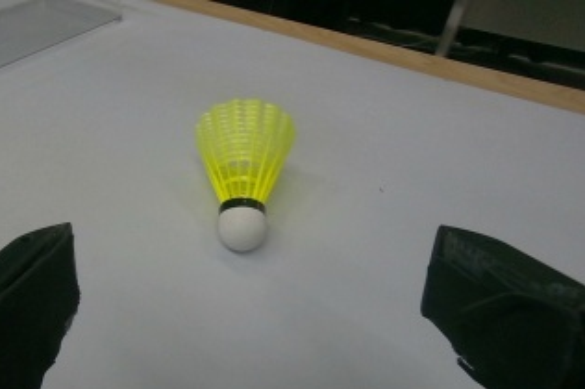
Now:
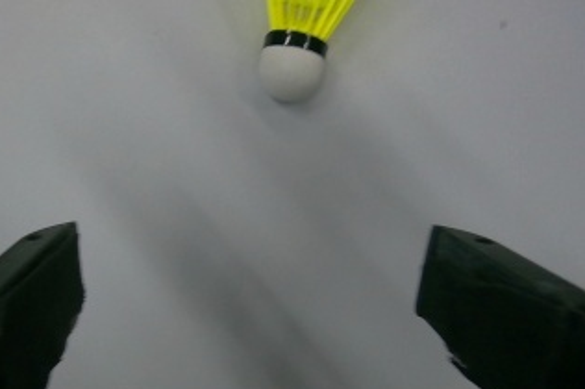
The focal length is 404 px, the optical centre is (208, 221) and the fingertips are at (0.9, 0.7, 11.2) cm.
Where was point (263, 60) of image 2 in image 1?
[220, 222]
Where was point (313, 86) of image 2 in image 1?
[261, 235]
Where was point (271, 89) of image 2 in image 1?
[229, 242]
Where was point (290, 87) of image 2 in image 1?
[244, 235]
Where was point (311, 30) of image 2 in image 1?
[251, 195]
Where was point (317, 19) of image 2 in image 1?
[252, 188]
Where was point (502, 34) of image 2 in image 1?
[383, 196]
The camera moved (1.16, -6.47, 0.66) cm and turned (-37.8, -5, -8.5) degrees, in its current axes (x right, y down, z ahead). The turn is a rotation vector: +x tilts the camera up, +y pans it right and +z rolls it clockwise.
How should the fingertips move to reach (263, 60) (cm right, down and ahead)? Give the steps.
In image 1: (220, 222)
Lens distortion: small
Corrected for the turn = (220, 222) rotated by (37.8, 5, 8.5) degrees = (288, -85)
Shift in y = -85 - 60 = -145 px
Pixels from centre = -85 - 221 = -306 px
Depth = (focal length * move down - pixels from centre * move ahead) / shift = (404 * (-6.47) - (-306) * 0.66) / (-145) = (-2613.88 - (-201.96)) / (-145) = -2411.92 / (-145) = 16.6 cm
Right of the camera = (x - centre x) * depth / focal length = (263 - 208) * 16.6 / 404 = 2.3 cm
Down from the camera = (y - centre y) * depth / focal length = (60 - 221) * 16.6 / 404 = -6.6 cm
Offset = (right, down, depth) - fingertips = (2.3, -6.6, 16.6) - (0.9, 0.7, 11.2) = (1.4, -7.3, 5.4) cm
Between the fingers? no
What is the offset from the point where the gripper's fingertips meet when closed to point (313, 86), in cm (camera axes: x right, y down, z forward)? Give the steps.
In image 1: (261, 235)
Lens distortion: small
Corrected for the turn = (261, 235) rotated by (37.8, 5, 8.5) degrees = (335, -58)
Shift in y = -58 - 86 = -144 px
Pixels from centre = -58 - 221 = -279 px
Depth = (focal length * move down - pixels from centre * move ahead) / shift = (404 * (-6.47) - (-279) * 0.66) / (-144) = (-2613.88 - (-184.14)) / (-144) = -2429.74 / (-144) = 16.9 cm
Right of the camera = (x - centre x) * depth / focal length = (313 - 208) * 16.9 / 404 = 4.4 cm
Down from the camera = (y - centre y) * depth / focal length = (86 - 221) * 16.9 / 404 = -5.6 cm
Offset = (right, down, depth) - fingertips = (4.4, -5.6, 16.9) - (0.9, 0.7, 11.2) = (3.5, -6.3, 5.7) cm
Between the fingers? no
